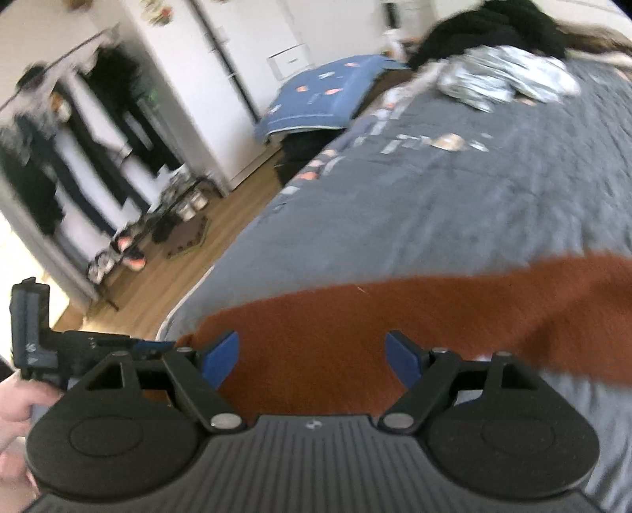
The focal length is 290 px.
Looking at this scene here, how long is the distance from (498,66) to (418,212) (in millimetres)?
552

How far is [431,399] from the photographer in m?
0.06

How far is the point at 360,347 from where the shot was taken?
25.8 centimetres

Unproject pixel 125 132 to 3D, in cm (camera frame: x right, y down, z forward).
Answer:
(-96.1, -68.8, 117.3)

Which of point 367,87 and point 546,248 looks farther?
point 367,87

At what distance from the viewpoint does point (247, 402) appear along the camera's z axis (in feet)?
0.90

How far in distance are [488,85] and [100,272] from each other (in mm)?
1944

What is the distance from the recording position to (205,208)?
5.794 ft

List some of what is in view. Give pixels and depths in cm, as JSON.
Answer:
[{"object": "sweater", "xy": [395, 316], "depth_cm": 26.2}]

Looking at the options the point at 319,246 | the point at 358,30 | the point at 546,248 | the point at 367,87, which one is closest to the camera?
the point at 546,248

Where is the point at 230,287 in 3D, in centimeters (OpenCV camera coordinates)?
(-11.5, 2.8, 39.8)

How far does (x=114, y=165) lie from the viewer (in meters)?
1.22

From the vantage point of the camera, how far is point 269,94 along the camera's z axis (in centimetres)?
172.0

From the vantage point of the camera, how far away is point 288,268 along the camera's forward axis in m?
0.38

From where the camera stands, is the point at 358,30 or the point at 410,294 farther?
the point at 358,30

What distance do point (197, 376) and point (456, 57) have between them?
1408mm

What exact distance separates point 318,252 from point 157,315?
114.3 cm

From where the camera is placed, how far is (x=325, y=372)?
25.8 centimetres
